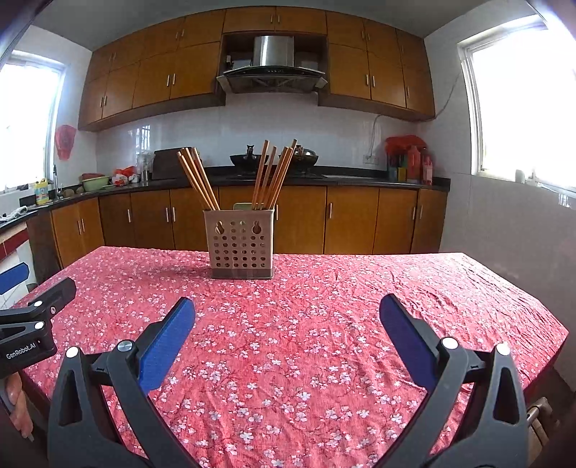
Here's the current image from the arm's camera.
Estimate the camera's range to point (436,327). 27.0 centimetres
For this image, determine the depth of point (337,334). 28.2 centimetres
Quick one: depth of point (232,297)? 36.8 centimetres
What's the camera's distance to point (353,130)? 194.1 centimetres
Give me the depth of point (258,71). 134.1 centimetres
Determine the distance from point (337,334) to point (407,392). 13.2 centimetres
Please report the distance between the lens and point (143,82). 130.3 centimetres
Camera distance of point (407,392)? 17.2 centimetres
